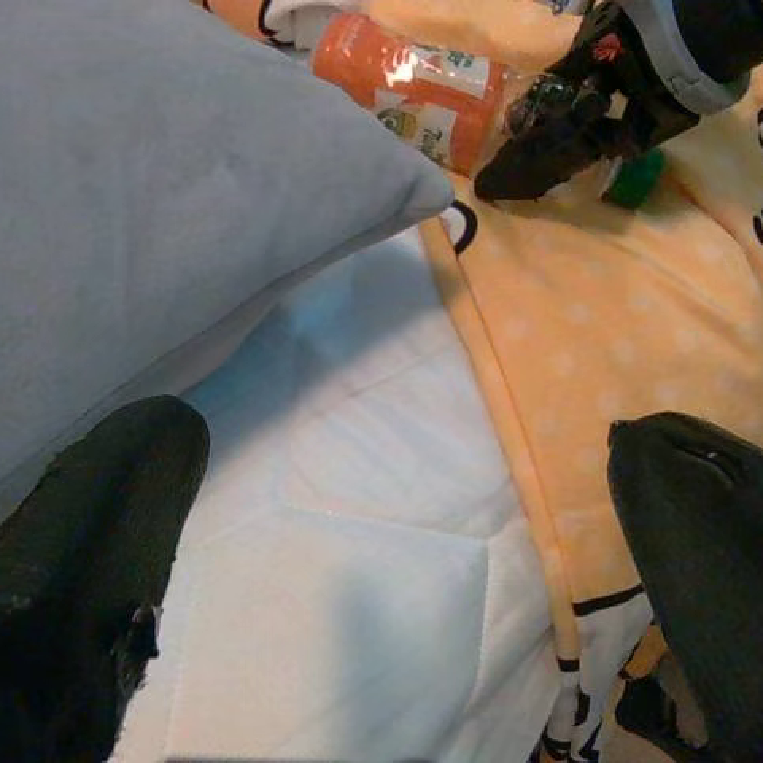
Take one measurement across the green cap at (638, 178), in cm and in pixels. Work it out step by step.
Real size ≈ 2.1 cm
Opposite edges: (618, 167), (654, 188)
Size in the image = sqrt((654 - 618)^2 + (188 - 167)^2) = 42 px
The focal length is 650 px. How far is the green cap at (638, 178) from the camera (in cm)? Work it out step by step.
Depth = focal length * real size / size in the image = 650 * 2.1 / 42 = 32.5 cm
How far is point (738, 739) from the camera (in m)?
0.070
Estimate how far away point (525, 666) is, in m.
0.286
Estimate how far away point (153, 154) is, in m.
0.192
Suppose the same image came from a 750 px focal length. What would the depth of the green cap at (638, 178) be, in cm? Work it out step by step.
Depth = focal length * real size / size in the image = 750 * 2.1 / 42 = 37.5 cm
